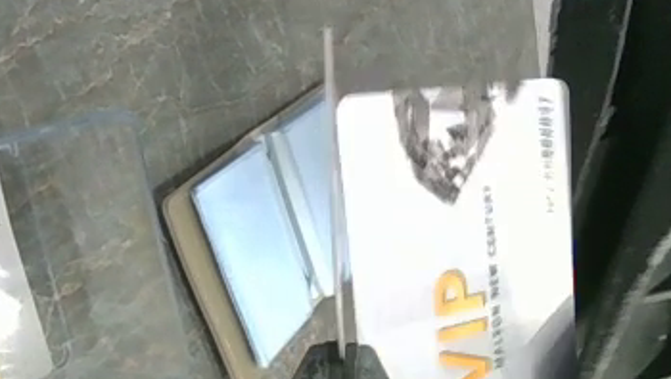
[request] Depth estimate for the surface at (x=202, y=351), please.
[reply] 38.1 centimetres
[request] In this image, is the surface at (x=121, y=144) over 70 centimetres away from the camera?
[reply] no
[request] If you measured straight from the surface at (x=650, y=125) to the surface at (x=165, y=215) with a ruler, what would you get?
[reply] 21.4 centimetres
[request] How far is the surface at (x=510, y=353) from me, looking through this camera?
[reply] 16.7 centimetres
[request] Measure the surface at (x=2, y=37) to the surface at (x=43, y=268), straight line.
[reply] 8.5 centimetres
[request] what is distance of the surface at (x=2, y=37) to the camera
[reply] 30.5 centimetres
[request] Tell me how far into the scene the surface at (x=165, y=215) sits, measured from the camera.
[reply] 35.9 centimetres
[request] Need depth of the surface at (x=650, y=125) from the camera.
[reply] 21.3 centimetres
